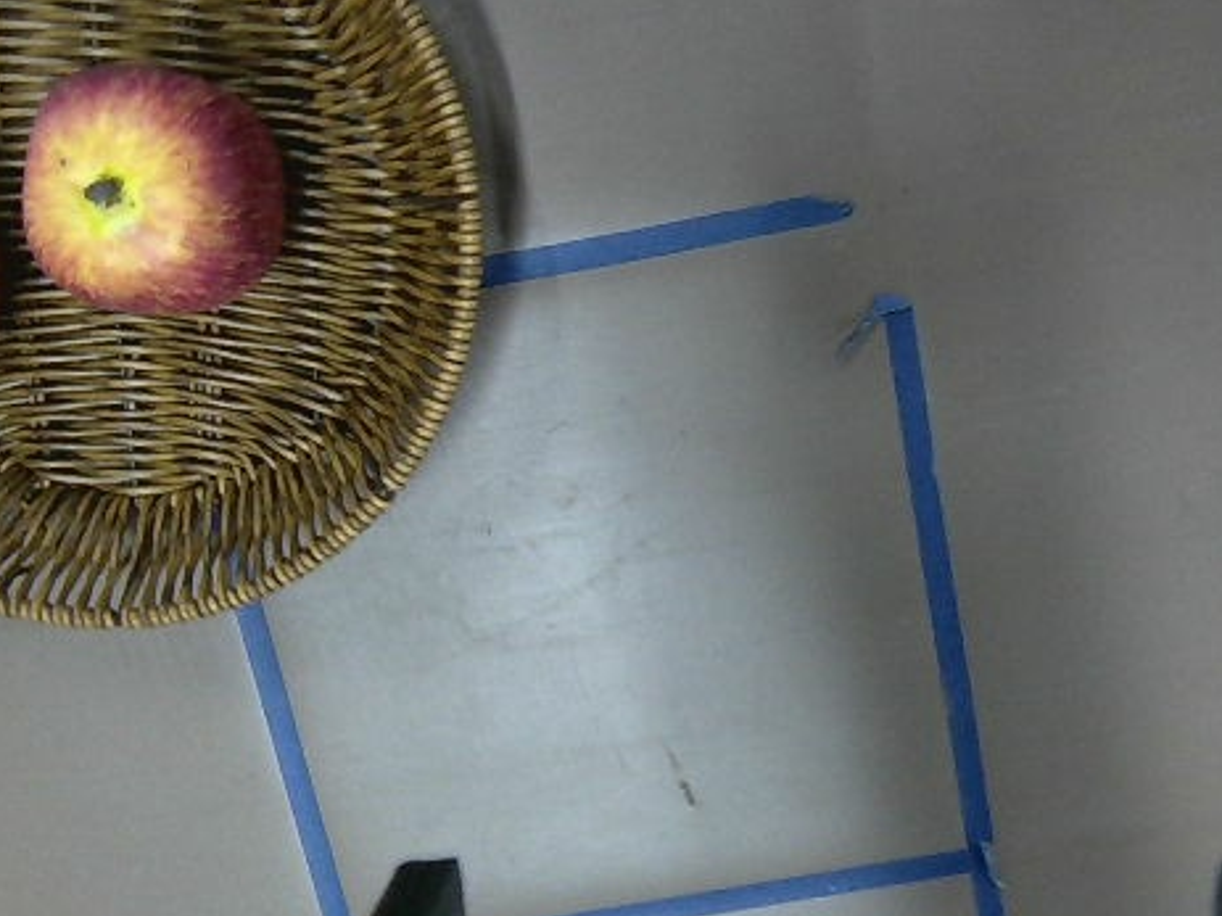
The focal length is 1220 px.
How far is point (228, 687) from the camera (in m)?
0.425
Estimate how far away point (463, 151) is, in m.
0.348
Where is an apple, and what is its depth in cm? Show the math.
Pixel: (157, 191)
Opposite edges: (153, 64), (153, 312)
Size in the image = 312 - 64 = 248 px
Physical size ≈ 6.6 cm
Distance from the camera = focal length · physical size / size in the image = 1220 · 6.6 / 248 = 32.5 cm
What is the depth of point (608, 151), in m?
0.387
